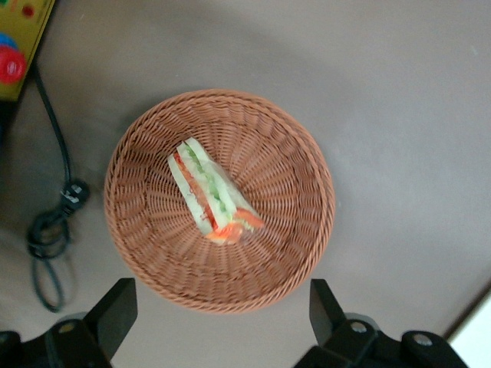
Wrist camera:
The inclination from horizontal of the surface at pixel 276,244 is 7°.
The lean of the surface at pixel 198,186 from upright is 39°.
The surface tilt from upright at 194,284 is 30°.
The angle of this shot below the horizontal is 79°.
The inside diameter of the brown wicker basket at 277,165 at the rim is 27.2 centimeters.
